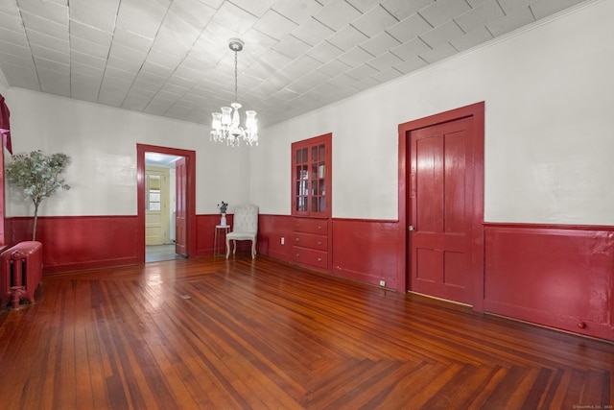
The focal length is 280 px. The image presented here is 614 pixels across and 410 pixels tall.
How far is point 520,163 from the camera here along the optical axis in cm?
289

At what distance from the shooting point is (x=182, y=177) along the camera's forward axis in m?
6.48

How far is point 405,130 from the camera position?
152 inches

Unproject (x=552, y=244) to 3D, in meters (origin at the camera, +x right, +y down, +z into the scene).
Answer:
(2.37, 0.38, 2.69)

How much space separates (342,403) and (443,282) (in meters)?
2.42

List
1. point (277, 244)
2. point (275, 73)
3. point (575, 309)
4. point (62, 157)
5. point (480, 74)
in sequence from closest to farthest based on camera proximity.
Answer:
1. point (575, 309)
2. point (480, 74)
3. point (275, 73)
4. point (62, 157)
5. point (277, 244)

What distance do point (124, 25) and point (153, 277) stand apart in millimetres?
3565

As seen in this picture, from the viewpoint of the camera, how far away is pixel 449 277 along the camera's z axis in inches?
137

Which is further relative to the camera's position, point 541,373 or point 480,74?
point 480,74

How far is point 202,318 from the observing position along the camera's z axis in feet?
9.65

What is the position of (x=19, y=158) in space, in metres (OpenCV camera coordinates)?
(-4.46, -0.71, 4.32)

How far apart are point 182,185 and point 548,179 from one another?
6.49 m

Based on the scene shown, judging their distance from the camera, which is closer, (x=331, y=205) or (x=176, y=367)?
(x=176, y=367)

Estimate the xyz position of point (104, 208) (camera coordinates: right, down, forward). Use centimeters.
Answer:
(-379, 7, 520)

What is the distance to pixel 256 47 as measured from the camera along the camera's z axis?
10.5ft

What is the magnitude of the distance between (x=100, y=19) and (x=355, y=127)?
339cm

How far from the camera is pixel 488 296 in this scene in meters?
3.08

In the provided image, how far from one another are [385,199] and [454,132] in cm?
124

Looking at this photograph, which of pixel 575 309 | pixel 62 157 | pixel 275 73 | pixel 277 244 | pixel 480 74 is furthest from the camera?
pixel 277 244

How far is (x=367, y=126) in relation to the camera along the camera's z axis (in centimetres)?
436

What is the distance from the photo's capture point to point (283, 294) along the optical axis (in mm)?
3773

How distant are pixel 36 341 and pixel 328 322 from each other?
2.59 m
